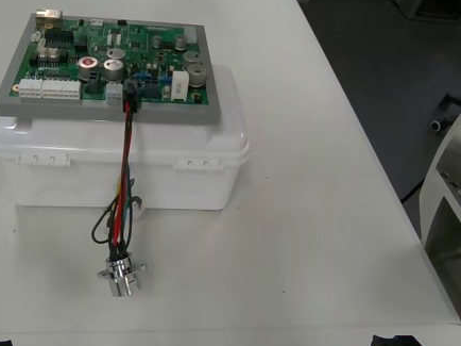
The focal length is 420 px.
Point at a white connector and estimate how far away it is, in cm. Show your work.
Location: (49, 87)
Opposite edges: (41, 89), (80, 89)
Size in the image = 80 - 41 = 39 px
True size ≈ 3.3 cm
Depth = focal length * true size / size in the image = 420 * 3.3 / 39 = 35.5 cm
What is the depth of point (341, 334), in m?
0.40
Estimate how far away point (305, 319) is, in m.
0.41
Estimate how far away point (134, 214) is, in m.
0.46
